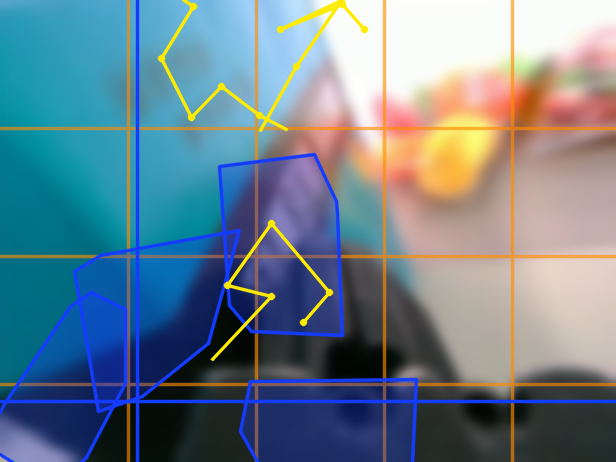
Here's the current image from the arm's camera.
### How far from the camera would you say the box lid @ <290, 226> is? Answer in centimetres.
It's 10.9 centimetres away.

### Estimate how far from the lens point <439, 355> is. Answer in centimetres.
I'd estimate 6.1 centimetres.

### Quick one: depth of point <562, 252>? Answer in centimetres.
Approximately 22.6 centimetres.

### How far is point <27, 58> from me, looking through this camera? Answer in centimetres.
About 6.2 centimetres from the camera.

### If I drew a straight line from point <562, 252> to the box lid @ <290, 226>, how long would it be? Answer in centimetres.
Approximately 19.8 centimetres.

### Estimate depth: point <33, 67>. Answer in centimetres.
Around 6.3 centimetres.

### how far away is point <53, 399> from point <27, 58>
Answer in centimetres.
They're about 6.0 centimetres apart.

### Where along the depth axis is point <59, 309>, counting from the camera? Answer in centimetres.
7.0 centimetres.

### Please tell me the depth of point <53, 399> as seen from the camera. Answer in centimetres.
It's roughly 6.9 centimetres from the lens.

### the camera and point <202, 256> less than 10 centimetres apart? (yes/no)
yes

